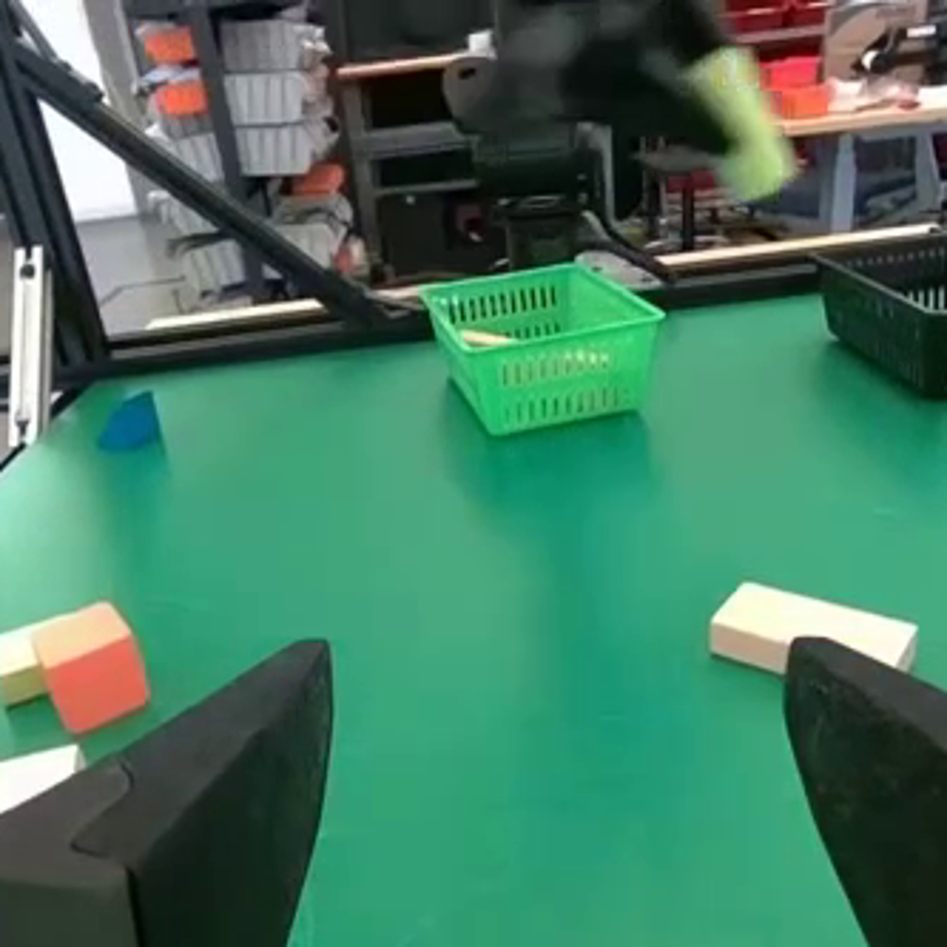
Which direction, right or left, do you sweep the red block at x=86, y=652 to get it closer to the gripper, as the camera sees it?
right
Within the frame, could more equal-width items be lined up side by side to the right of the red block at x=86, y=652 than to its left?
yes
